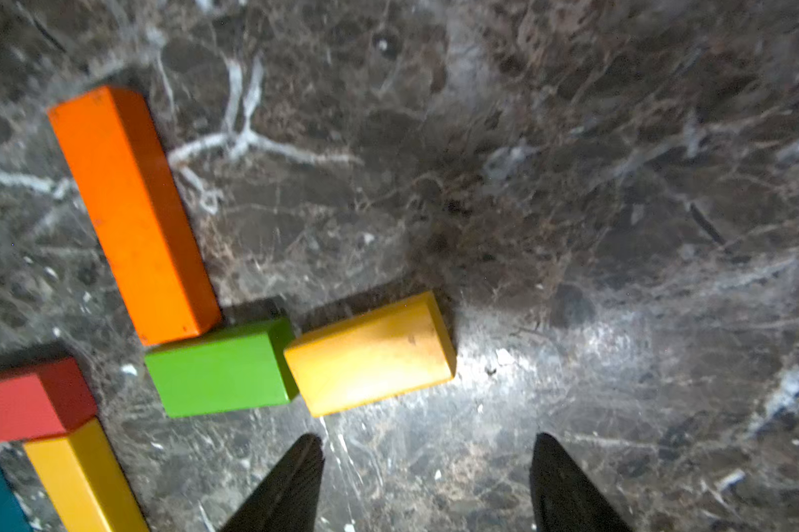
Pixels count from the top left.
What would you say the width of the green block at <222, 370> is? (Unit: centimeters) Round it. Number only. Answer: 3
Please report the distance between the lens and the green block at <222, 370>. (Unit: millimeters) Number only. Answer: 136
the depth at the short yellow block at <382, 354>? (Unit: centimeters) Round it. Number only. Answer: 12
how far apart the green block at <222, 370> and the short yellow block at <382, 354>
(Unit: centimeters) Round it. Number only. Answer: 7
